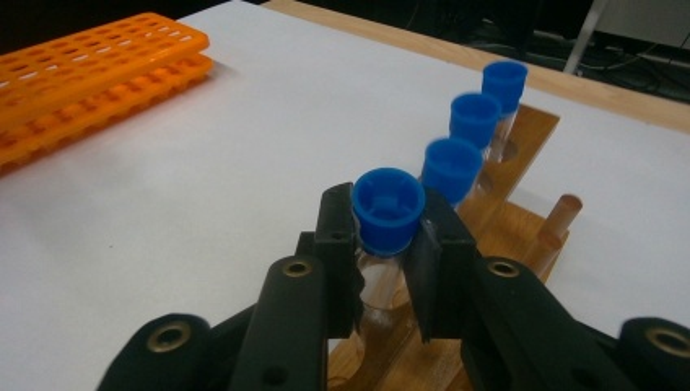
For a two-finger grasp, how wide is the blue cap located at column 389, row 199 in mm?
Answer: 16
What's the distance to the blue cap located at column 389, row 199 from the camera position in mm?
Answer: 86
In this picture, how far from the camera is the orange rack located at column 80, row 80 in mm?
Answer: 314
